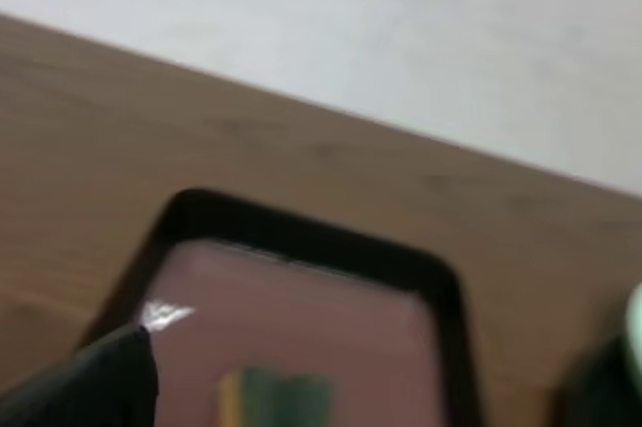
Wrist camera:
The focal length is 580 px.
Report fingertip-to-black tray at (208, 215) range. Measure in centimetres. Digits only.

29.4

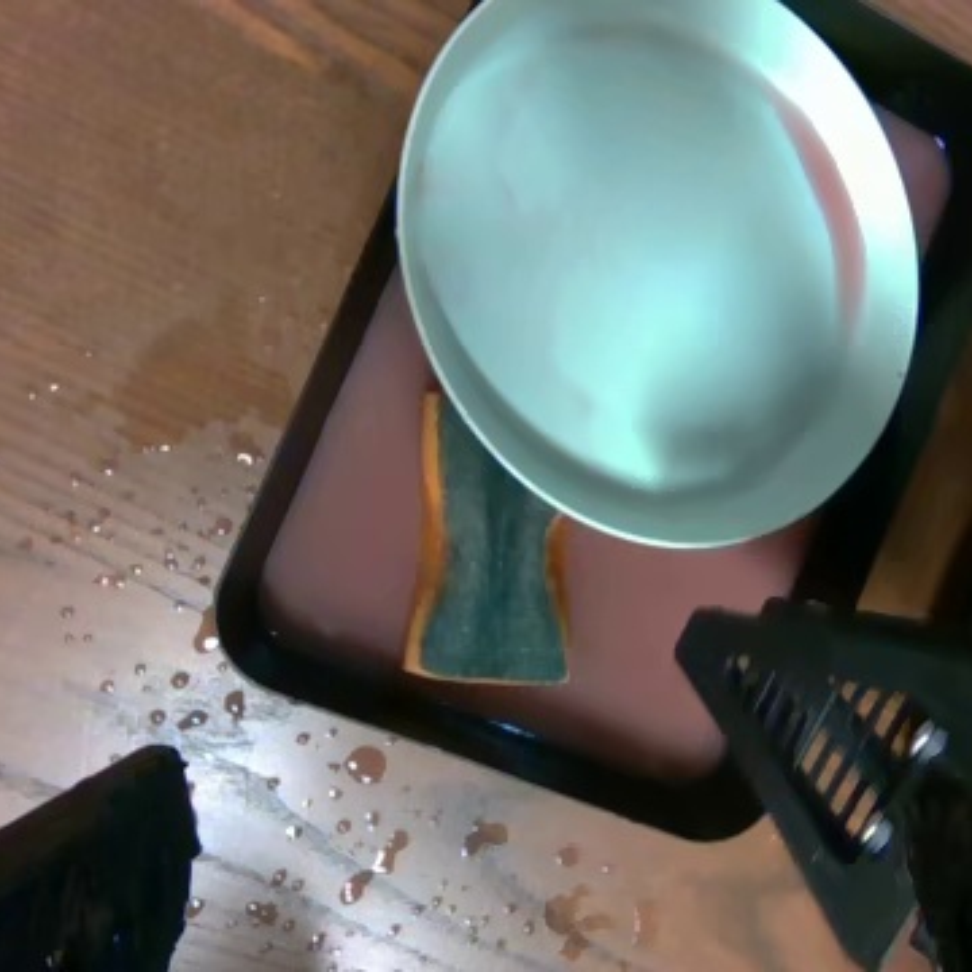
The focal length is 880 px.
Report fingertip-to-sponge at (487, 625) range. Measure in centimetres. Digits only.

18.3

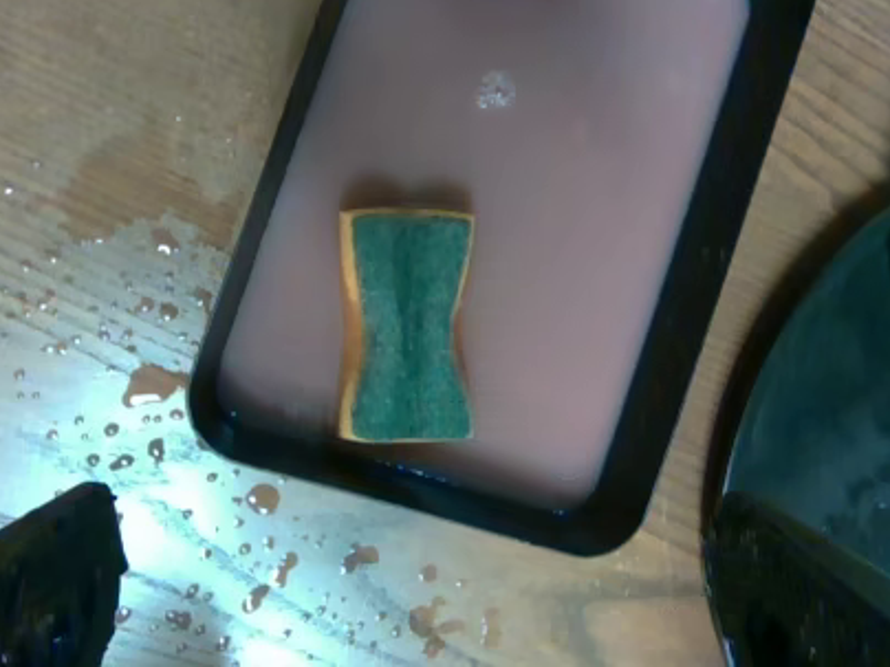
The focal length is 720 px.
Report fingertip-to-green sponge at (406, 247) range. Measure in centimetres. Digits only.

18.9

